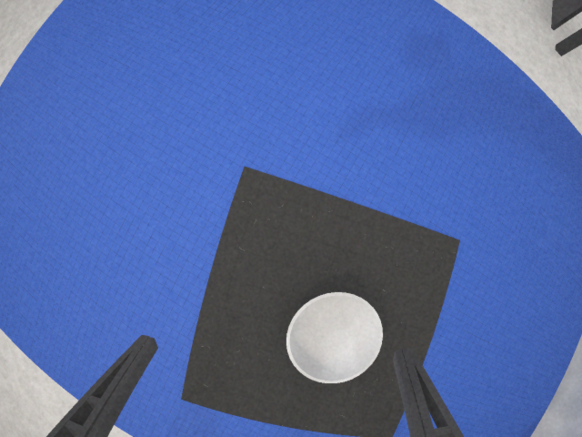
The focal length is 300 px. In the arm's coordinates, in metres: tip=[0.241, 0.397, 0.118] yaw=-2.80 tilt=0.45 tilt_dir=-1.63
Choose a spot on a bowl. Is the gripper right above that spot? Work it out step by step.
Bowl: pixel (334, 338)
Where the gripper would land: (267, 273)
Error right in the image ≈ 0.065 m
Error up in the image ≈ -0.067 m
Image right, in the arm's axes = (cos(yaw), sin(yaw)) = (cos(-2.80), sin(-2.80)) = (-0.942, -0.335)
Image up, in the arm's axes = (-sin(yaw), cos(yaw)) = (0.335, -0.942)
Move = error right × image right + error up × image up = 0.065 × (-0.942, -0.335) + (-0.067) × (0.335, -0.942) = (-0.084, 0.041) m
Target = tip + move = (0.241, 0.397) + (-0.084, 0.041) = (0.157, 0.438) m
Length of the move = √((-0.084)² + 0.041²) = 0.093 m
Lined up (within 0.02 m)? 0.093 ≥ 0.02, so no
